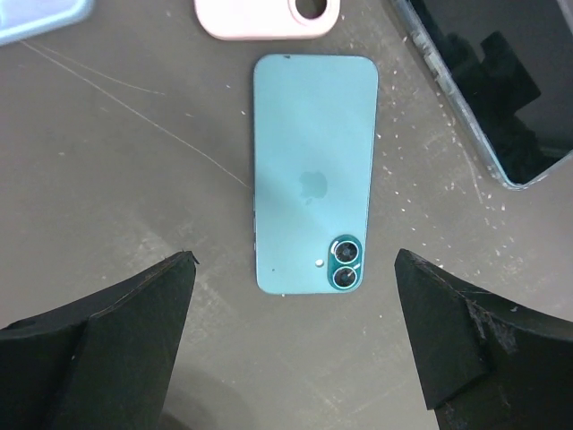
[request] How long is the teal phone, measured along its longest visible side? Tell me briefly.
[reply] I'd say 14.5 cm.
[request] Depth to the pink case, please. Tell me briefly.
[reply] Roughly 17.9 cm from the viewpoint.
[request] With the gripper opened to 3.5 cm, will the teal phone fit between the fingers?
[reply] nope
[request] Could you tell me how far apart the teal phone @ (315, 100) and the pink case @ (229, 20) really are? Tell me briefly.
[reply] Just about 6.1 cm.
